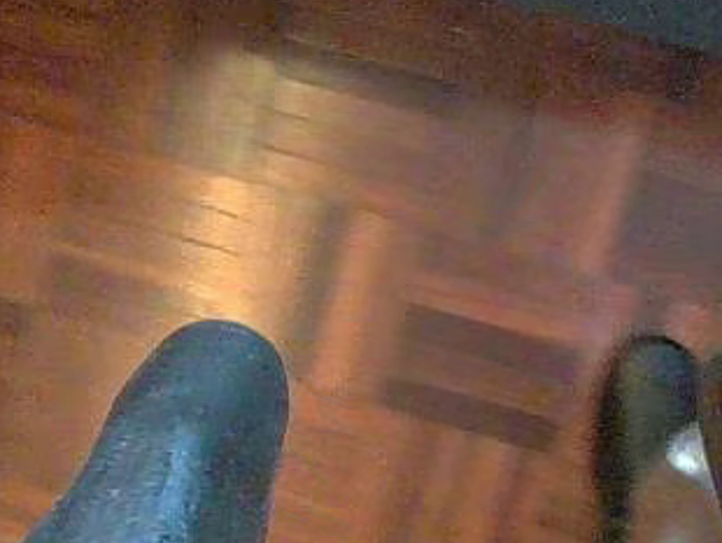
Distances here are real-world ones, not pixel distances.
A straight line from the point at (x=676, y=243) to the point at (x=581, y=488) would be 18.0 centimeters long.
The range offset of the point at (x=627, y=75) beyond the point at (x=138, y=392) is 54.3 centimeters.
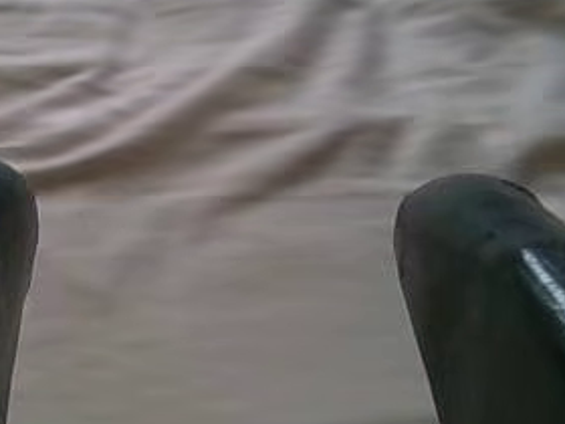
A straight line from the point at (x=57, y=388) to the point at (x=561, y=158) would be 26.3 centimeters long.
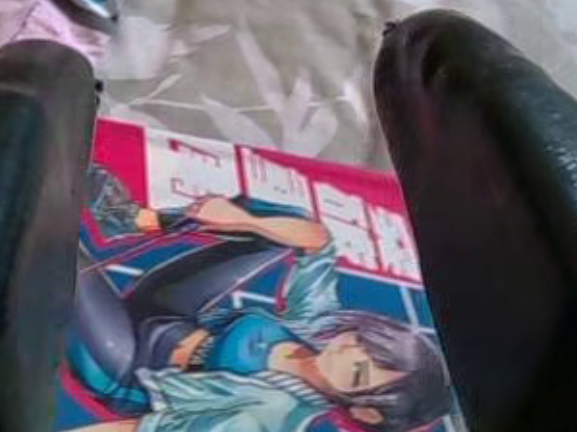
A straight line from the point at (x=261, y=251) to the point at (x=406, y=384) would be 8.2 centimeters long.
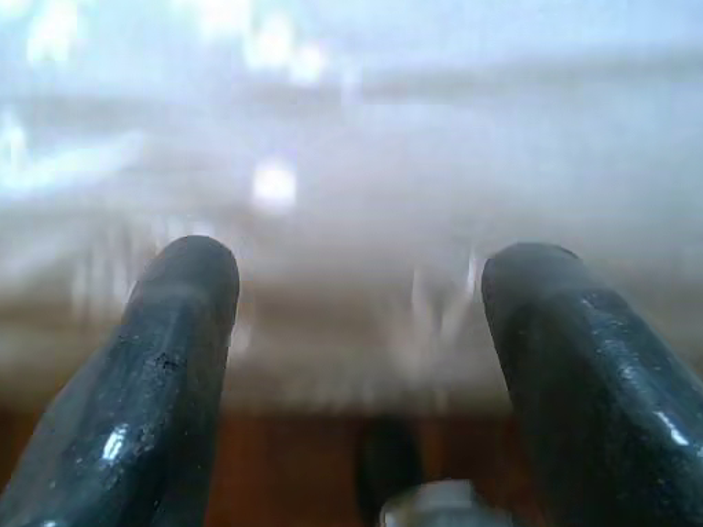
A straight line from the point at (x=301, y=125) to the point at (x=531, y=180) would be 10.8 centimeters long.
